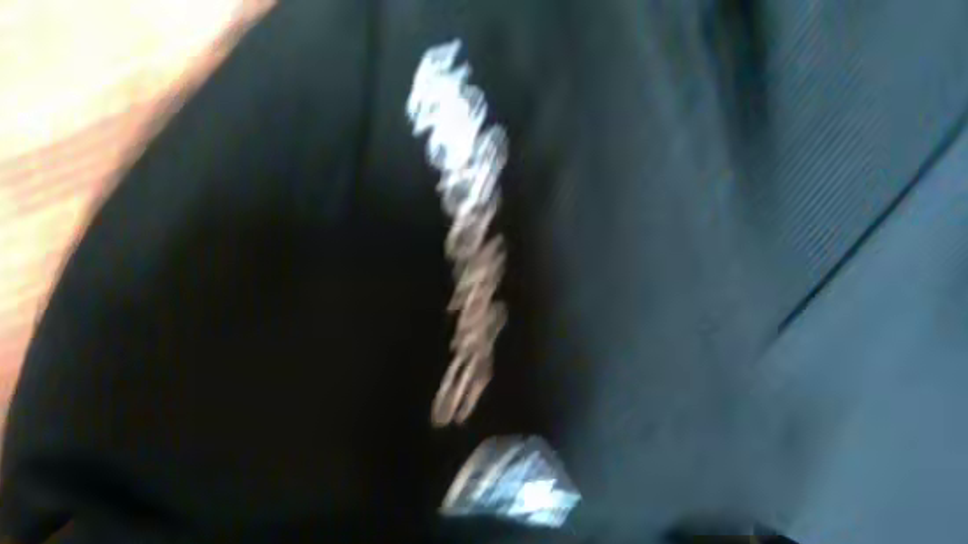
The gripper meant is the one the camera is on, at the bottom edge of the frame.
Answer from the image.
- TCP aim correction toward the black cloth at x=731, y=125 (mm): 55 right and 59 up
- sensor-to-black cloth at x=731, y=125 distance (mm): 97
